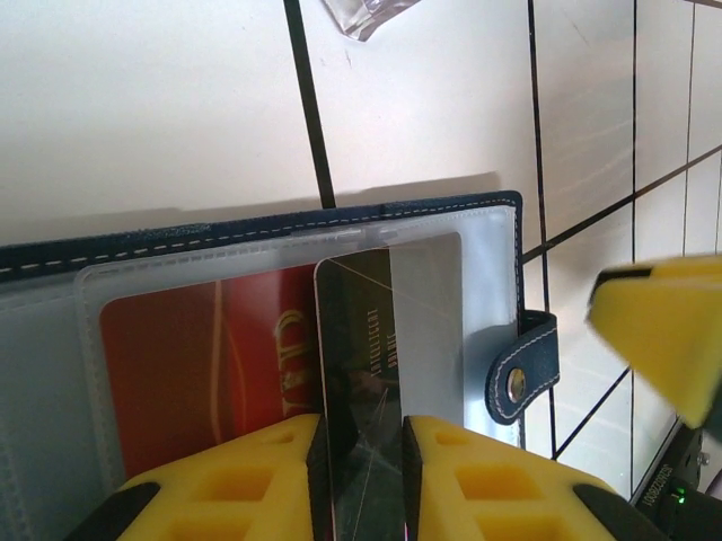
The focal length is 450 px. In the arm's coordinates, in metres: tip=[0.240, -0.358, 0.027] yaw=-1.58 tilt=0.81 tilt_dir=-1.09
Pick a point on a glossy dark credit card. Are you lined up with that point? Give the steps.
Glossy dark credit card: at (359, 338)
Spot straight below the gripper: (351, 428)
Gap right in the picture ≈ 0.004 m
Gap up in the picture ≈ 0.018 m
Picture right, in the arm's axes = (cos(yaw), sin(yaw)) = (cos(-1.58), sin(-1.58)) = (-0.009, -1.000)
Picture up, in the arm's axes = (-sin(yaw), cos(yaw)) = (1.000, -0.009)
Move = gap right · picture right + gap up · picture up = 0.004 · (-0.009, -1.000) + 0.018 · (1.000, -0.009) = (0.018, -0.004) m
New position = tip + move = (0.240, -0.358) + (0.018, -0.004) = (0.258, -0.362) m
Distance to move = √(0.018² + (-0.004)²) = 0.018 m
Lined up (within 0.02 m)? 0.018 < 0.02, so yes
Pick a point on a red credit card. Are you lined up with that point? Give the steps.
Red credit card: at (203, 372)
Spot straight below the gripper: (351, 428)
Gap right in the picture ≈ -0.030 m
Gap up in the picture ≈ 0.018 m
Picture right, in the arm's axes = (cos(yaw), sin(yaw)) = (cos(-1.58), sin(-1.58)) = (-0.009, -1.000)
Picture up, in the arm's axes = (-sin(yaw), cos(yaw)) = (1.000, -0.009)
Move = gap right · picture right + gap up · picture up = -0.030 · (-0.009, -1.000) + 0.018 · (1.000, -0.009) = (0.018, 0.030) m
New position = tip + move = (0.240, -0.358) + (0.018, 0.030) = (0.258, -0.328) m
Distance to move = √(0.018² + 0.030²) = 0.035 m
Lined up (within 0.02 m)? 0.035 ≥ 0.02, so no
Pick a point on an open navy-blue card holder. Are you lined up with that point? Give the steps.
Open navy-blue card holder: at (282, 229)
Spot straight below the gripper: (351, 428)
Gap right in the picture ≈ -0.012 m
Gap up in the picture ≈ 0.043 m
Picture right, in the arm's axes = (cos(yaw), sin(yaw)) = (cos(-1.58), sin(-1.58)) = (-0.009, -1.000)
Picture up, in the arm's axes = (-sin(yaw), cos(yaw)) = (1.000, -0.009)
Move = gap right · picture right + gap up · picture up = -0.012 · (-0.009, -1.000) + 0.043 · (1.000, -0.009) = (0.043, 0.012) m
New position = tip + move = (0.240, -0.358) + (0.043, 0.012) = (0.283, -0.346) m
Distance to move = √(0.043² + 0.012²) = 0.045 m
Lined up (within 0.02 m)? 0.045 ≥ 0.02, so no
